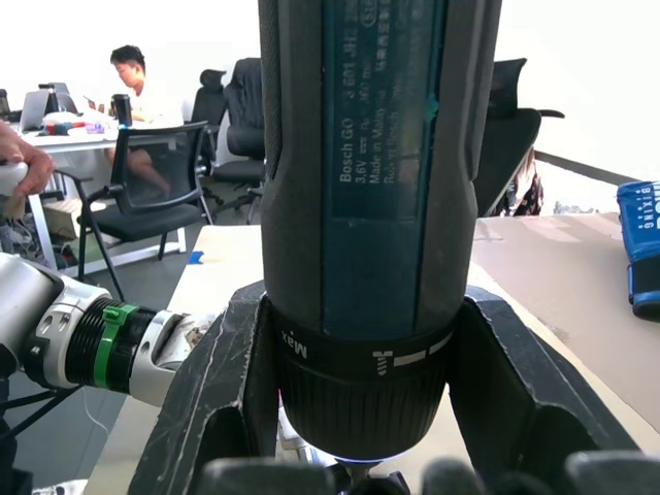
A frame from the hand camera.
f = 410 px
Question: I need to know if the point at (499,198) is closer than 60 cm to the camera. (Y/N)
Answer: N

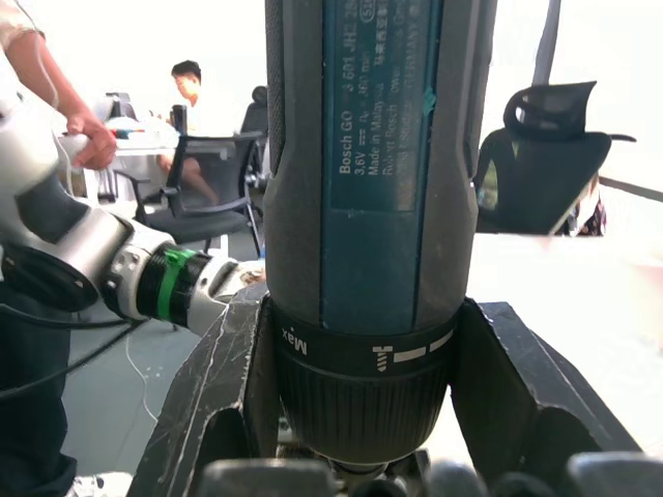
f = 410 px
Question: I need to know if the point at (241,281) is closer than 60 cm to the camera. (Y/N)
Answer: Y

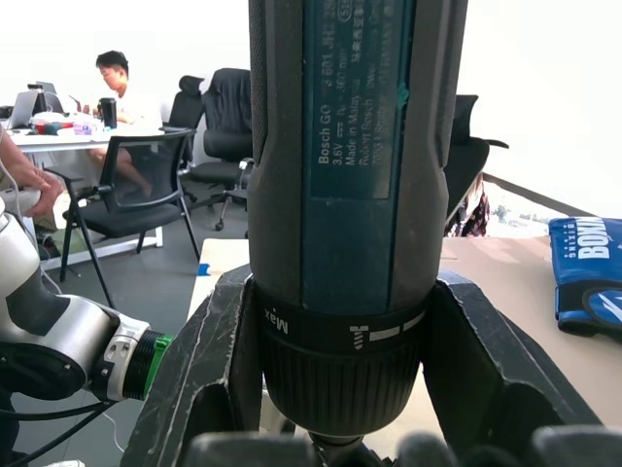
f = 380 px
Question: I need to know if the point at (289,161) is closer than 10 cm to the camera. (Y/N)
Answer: Y

